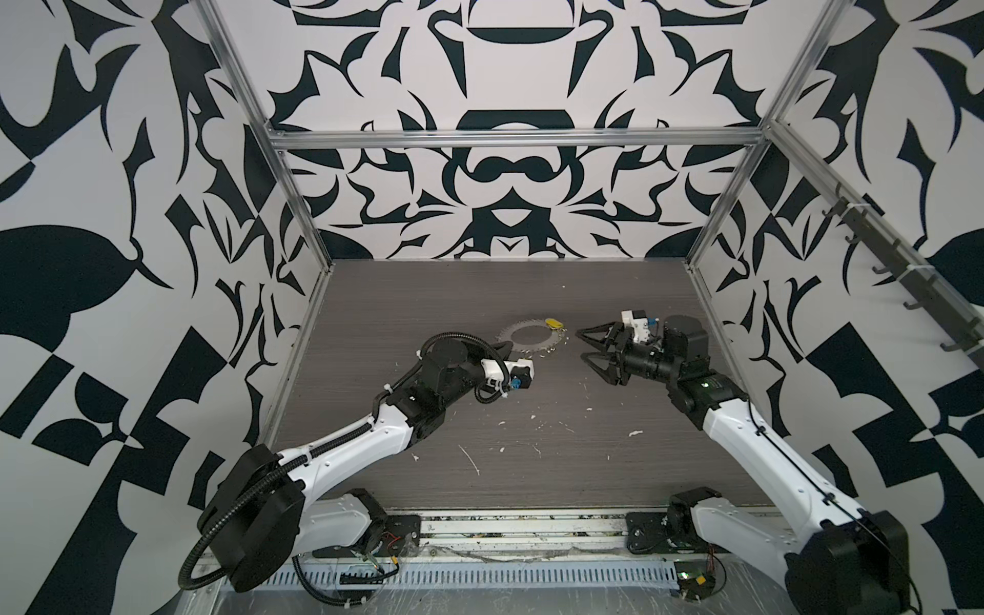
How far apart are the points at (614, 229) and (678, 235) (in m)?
0.20
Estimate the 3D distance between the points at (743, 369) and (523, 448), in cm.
65.5
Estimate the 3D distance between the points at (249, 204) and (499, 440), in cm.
79.2
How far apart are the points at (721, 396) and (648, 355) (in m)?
0.13
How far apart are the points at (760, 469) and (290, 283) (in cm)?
111.0
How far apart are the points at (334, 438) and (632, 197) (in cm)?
98.3
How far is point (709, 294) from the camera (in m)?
1.21
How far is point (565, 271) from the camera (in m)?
1.26
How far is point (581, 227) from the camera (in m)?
1.18
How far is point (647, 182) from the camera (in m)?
1.07
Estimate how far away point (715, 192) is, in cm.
108.7
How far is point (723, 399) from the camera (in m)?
0.56
